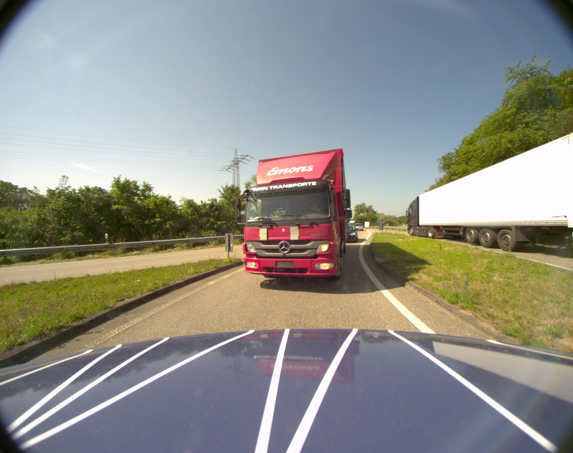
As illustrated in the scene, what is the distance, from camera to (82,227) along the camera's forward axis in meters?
15.9

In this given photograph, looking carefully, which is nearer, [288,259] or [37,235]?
[288,259]

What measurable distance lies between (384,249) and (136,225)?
22.4 m

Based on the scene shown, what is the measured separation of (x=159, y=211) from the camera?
19.8 m

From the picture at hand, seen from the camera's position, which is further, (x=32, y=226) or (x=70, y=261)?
(x=32, y=226)

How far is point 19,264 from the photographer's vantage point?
33.0 feet

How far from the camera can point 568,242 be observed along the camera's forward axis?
26.4 feet

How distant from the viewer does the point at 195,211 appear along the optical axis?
21117mm

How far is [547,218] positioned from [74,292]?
14.7m

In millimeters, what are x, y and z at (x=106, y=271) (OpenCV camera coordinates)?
(-7468, 1754, 8304)

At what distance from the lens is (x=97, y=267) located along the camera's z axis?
29.8 ft

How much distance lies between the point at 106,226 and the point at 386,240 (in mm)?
22927

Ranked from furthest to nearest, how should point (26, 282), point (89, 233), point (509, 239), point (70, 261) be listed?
1. point (89, 233)
2. point (70, 261)
3. point (509, 239)
4. point (26, 282)

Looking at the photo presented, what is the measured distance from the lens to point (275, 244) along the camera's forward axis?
4.43 meters

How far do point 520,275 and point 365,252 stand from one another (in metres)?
6.15

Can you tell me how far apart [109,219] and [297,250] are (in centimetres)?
1940

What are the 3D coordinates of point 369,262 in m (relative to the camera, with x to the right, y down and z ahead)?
(3.31, 1.38, 8.10)

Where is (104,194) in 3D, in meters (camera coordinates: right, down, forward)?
(-14.99, -2.77, 16.51)

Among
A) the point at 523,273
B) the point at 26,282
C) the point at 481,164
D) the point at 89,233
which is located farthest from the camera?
the point at 481,164

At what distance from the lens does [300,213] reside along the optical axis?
18.2 feet

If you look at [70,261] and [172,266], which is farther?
[70,261]

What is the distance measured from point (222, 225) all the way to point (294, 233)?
75.1 ft

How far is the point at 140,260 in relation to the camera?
10.9 m
